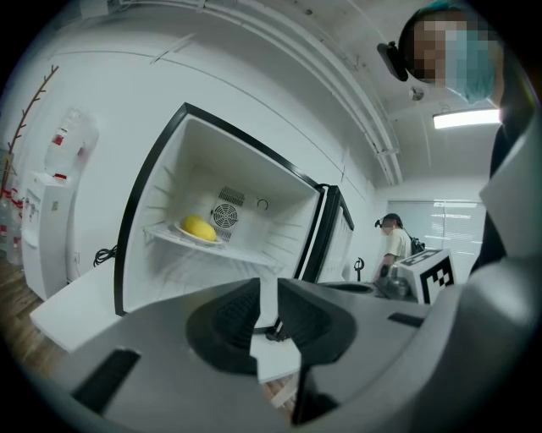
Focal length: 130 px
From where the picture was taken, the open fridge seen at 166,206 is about 28.8 cm away.
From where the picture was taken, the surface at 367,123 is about 123.1 cm away.
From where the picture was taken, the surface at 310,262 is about 31.6 cm away.
